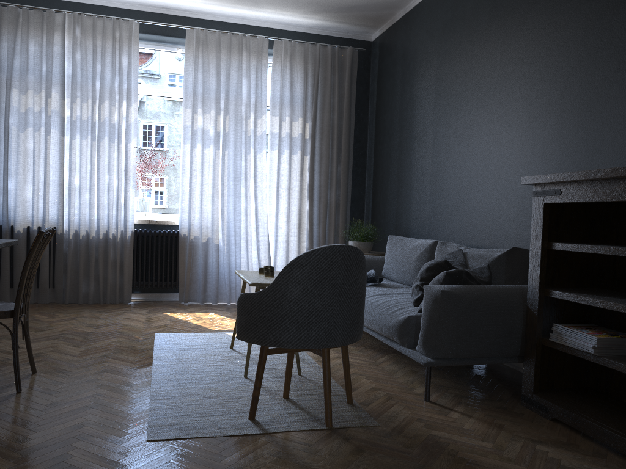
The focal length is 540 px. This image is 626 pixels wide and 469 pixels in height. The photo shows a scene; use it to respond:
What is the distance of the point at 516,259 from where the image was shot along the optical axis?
3131 millimetres

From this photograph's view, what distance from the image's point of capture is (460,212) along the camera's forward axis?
4.21 metres

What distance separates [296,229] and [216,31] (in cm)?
218

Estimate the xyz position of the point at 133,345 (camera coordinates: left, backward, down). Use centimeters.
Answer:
(123, -371, 70)

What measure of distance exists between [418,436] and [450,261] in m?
1.33

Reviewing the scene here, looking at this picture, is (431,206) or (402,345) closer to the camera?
(402,345)

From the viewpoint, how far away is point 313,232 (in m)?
5.84

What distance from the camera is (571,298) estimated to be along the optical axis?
2507 mm

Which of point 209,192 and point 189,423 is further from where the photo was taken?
point 209,192

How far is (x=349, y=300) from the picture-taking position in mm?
2397

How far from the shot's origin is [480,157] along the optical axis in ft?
13.0

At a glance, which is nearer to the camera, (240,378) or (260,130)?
(240,378)

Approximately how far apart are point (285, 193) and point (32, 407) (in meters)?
3.67

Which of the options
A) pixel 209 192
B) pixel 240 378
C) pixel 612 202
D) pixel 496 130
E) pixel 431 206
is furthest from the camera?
pixel 209 192

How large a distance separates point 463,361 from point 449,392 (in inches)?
10.5

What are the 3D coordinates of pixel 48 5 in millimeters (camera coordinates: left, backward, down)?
(2557, -5241, -2303)

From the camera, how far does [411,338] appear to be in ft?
9.77

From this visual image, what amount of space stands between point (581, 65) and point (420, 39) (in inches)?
86.1

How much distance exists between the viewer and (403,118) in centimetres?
526

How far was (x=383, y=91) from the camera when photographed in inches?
227

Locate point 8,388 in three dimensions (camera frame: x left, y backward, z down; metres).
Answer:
(1.53, -2.73, 0.74)

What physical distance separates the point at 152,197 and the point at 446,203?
10.3ft

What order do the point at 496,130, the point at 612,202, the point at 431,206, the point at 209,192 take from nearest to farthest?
the point at 612,202 → the point at 496,130 → the point at 431,206 → the point at 209,192
